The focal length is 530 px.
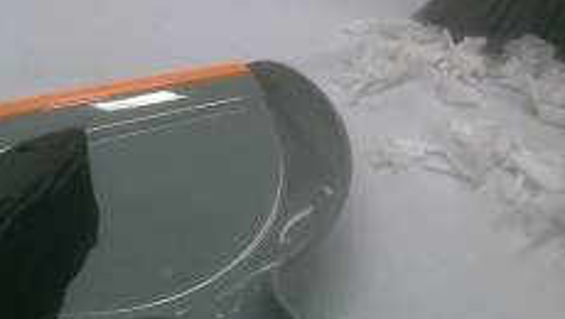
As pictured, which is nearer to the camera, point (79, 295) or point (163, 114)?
point (79, 295)

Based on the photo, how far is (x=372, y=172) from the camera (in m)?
0.239

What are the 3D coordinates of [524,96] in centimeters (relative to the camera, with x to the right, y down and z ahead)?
(14.2, -3.7, 31.1)

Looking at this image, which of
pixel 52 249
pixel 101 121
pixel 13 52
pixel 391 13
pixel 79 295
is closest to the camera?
pixel 52 249

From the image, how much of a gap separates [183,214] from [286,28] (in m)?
0.172

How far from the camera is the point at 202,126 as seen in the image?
0.242 m

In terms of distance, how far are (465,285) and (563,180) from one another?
0.093 m

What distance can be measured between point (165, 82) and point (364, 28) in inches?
5.86

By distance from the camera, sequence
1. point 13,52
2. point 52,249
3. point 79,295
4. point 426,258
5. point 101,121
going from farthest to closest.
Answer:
point 13,52
point 101,121
point 426,258
point 79,295
point 52,249

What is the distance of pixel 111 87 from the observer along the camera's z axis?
252 mm

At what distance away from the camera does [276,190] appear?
0.221 m

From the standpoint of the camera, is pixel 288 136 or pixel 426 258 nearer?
pixel 426 258

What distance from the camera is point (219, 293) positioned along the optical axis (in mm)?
179

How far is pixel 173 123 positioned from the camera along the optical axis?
23.9cm

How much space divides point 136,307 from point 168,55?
15.9 centimetres

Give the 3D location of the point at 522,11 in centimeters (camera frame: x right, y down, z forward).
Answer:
(18.2, -11.3, 39.6)

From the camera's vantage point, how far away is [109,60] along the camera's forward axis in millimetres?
277

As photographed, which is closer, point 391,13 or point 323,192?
point 323,192

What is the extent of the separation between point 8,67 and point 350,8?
0.734 ft

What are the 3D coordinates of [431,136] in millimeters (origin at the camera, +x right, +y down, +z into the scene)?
(74, -12, 267)

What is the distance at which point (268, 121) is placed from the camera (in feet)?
0.831

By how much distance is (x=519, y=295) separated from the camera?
19.8 centimetres

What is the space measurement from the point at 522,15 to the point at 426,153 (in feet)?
0.661
